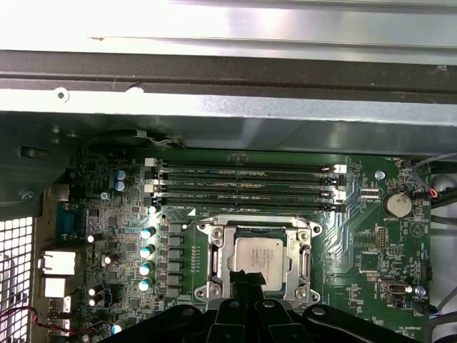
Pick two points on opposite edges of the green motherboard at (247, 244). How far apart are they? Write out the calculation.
Physical size ≈ 28.3 cm
Opposite edges: (86, 245), (430, 244)
Size in the image = √((430 − 86)² + (245 − 244)²) = 344 px
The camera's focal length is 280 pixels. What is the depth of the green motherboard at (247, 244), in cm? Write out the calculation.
Depth = focal length × physical size ÷ size in the image = 280 × 28.3 ÷ 344 = 23.0 cm
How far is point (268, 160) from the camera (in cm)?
23.3
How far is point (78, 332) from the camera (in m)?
0.223
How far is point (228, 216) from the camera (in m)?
0.232
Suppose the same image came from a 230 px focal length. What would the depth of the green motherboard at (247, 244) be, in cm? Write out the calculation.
Depth = focal length × physical size ÷ size in the image = 230 × 28.3 ÷ 344 = 18.9 cm
